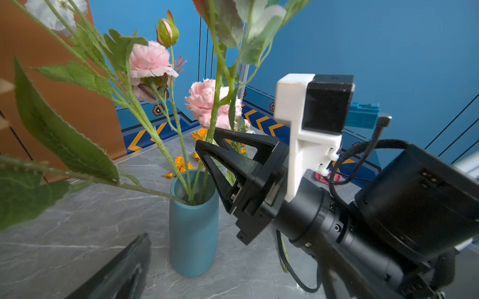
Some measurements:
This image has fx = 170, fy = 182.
The distance between the camera and the blue vase comes out to 24.1 cm.
The blue vase lies to the gripper's left.
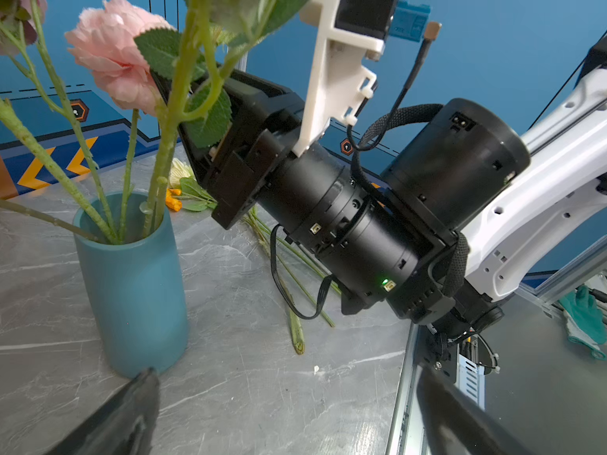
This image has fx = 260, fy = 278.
The distance between the camera and the blue vase comes out to 22.3 cm.
The blue vase lies to the gripper's left.
